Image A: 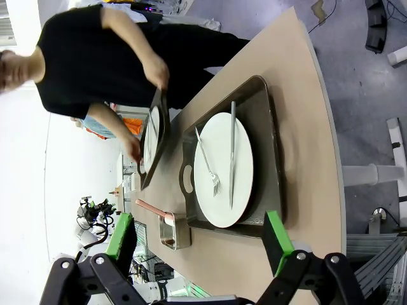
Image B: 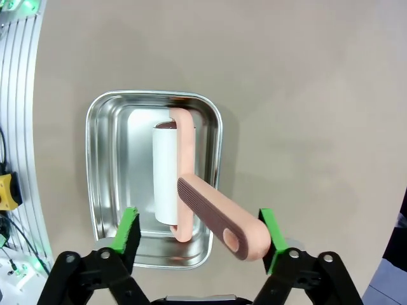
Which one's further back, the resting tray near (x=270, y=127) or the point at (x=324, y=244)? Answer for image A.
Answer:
the resting tray near (x=270, y=127)
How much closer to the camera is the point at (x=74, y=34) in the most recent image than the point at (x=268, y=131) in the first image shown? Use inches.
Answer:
7.1 in
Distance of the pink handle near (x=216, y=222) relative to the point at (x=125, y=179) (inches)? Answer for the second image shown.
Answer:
around 6.3 in
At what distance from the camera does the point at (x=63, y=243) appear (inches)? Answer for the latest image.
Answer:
around 11.2 in
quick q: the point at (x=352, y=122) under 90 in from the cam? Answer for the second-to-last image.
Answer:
yep
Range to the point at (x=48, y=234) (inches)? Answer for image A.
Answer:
around 148.0 in
